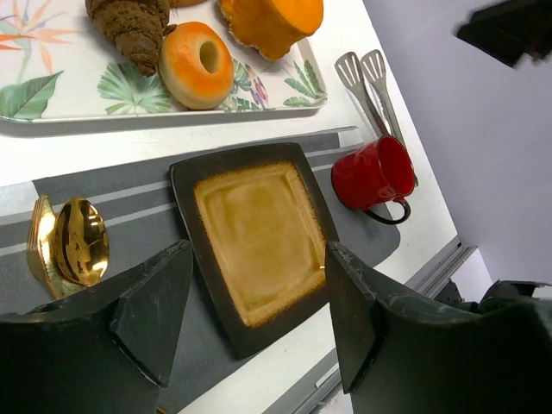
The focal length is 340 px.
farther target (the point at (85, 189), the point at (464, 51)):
point at (464, 51)
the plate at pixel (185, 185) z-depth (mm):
318
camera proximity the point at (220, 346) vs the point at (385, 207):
point at (220, 346)
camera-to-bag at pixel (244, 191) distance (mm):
bag not found
